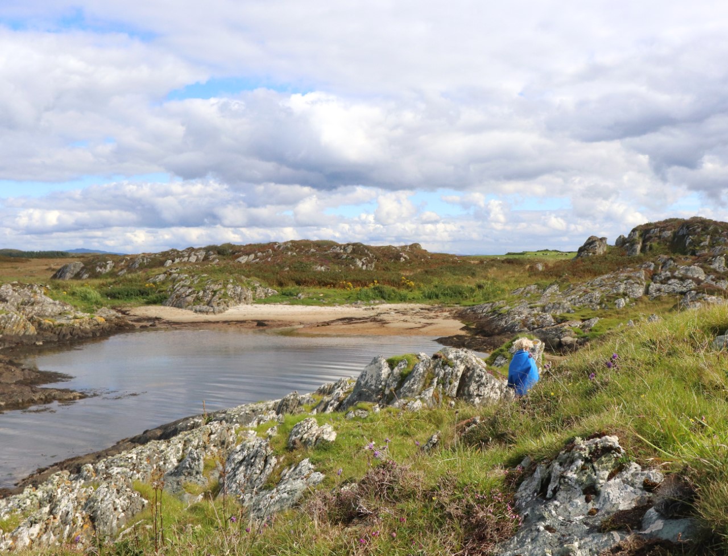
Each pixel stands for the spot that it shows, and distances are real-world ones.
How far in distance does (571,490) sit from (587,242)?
63.3 metres

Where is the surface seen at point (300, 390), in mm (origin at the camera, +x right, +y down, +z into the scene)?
(-3001, 5330, 21391)

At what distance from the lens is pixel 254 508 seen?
7.01 meters

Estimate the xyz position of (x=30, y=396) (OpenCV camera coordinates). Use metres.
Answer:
(-15.36, 5.46, 20.84)

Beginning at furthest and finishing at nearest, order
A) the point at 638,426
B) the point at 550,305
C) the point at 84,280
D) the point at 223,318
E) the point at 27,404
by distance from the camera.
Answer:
the point at 84,280 > the point at 223,318 > the point at 550,305 > the point at 27,404 > the point at 638,426

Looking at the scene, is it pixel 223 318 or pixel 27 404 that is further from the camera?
pixel 223 318

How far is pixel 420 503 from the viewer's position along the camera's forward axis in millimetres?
4332

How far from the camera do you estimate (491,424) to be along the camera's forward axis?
638 centimetres

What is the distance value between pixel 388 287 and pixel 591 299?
94.5 feet

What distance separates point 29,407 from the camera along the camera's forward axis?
19891 mm

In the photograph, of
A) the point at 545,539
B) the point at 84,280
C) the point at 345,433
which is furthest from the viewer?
the point at 84,280

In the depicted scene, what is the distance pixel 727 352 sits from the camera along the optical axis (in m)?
6.16

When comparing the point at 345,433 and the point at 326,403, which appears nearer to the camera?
the point at 345,433

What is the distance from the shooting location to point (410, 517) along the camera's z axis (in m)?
4.24

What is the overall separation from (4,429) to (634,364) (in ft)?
69.2

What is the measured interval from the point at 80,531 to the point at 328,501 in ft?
19.1

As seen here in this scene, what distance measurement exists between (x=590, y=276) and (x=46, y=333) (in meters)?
46.9

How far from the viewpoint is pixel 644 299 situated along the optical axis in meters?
31.0

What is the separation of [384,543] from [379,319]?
129ft

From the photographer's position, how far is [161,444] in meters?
12.2

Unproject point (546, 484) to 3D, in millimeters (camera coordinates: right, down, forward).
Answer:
(1653, 1861, 4086)

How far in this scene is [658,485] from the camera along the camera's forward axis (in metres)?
3.48

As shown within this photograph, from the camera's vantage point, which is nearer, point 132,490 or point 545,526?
point 545,526
